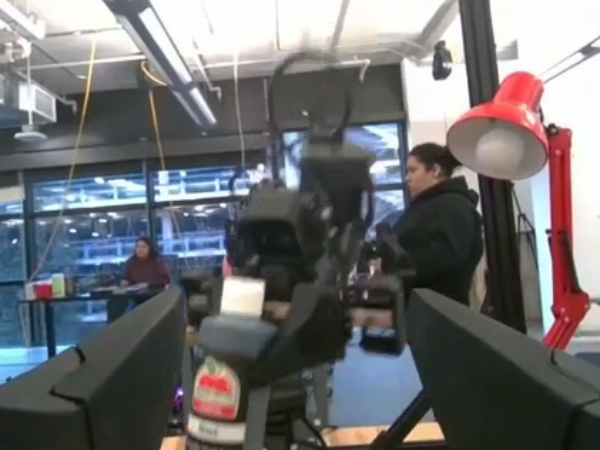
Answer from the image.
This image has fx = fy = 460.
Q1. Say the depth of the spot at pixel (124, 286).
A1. approx. 13.8 ft

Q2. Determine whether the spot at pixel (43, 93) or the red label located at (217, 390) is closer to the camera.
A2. the red label located at (217, 390)

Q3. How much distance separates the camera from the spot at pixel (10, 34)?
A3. approx. 11.5 ft

